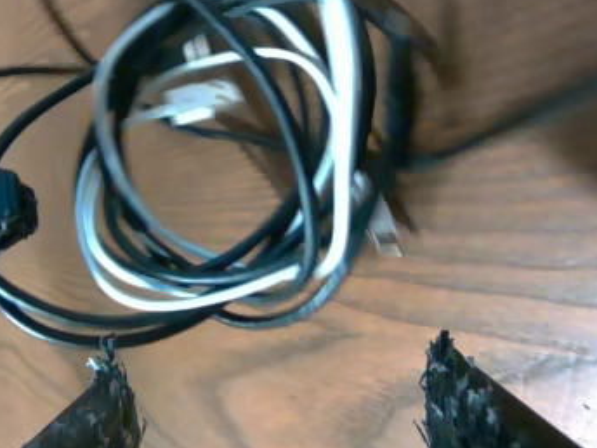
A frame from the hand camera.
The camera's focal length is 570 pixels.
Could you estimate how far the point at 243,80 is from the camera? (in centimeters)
23.7cm

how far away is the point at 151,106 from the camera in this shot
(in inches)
10.6in

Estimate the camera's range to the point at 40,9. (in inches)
17.0in

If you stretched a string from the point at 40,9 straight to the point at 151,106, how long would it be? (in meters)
0.242m

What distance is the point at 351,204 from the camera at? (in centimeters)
18.2cm

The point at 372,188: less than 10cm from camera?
No

